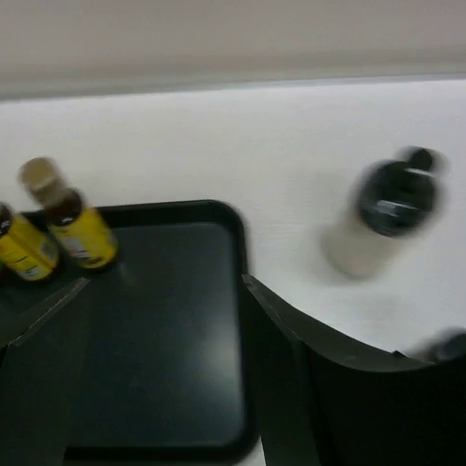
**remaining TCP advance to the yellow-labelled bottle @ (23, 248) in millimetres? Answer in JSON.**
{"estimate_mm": 122}

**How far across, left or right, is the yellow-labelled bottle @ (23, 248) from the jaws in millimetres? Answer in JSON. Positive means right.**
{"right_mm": -126}

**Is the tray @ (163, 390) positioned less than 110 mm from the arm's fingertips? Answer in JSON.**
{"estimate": false}

